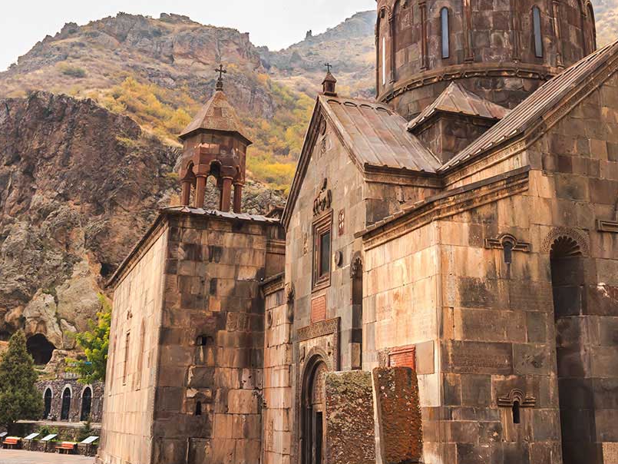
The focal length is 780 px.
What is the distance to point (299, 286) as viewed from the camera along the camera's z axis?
13.0 metres

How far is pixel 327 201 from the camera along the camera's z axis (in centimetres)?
1254

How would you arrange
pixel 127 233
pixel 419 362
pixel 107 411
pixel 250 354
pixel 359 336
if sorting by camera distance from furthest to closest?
pixel 127 233 → pixel 107 411 → pixel 250 354 → pixel 359 336 → pixel 419 362

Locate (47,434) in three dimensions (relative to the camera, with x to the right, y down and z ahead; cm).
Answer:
(-917, 711, 2797)

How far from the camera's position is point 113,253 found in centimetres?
4366

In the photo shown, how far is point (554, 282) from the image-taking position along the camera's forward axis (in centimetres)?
982

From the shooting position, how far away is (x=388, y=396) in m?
8.60

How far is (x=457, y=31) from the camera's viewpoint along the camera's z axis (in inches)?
606

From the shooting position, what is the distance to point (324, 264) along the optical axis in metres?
12.5

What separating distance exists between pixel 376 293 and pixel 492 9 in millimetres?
7850

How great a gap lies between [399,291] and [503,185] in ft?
5.92

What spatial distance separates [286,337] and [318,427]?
1.80m

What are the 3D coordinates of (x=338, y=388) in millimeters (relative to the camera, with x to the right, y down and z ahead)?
(333, 1732, 8736)

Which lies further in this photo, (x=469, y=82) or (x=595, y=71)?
(x=469, y=82)

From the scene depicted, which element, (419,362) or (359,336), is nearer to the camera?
(419,362)

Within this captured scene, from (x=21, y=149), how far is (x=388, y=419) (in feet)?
144

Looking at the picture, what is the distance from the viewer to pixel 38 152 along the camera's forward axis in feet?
155

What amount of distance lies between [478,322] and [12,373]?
2589 centimetres

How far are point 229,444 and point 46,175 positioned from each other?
119 ft

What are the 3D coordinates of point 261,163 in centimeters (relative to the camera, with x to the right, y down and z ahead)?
(-369, -544, 6139)

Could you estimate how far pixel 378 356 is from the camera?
32.6 ft

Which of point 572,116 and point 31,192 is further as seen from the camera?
point 31,192

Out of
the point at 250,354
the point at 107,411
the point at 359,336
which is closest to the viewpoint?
the point at 359,336
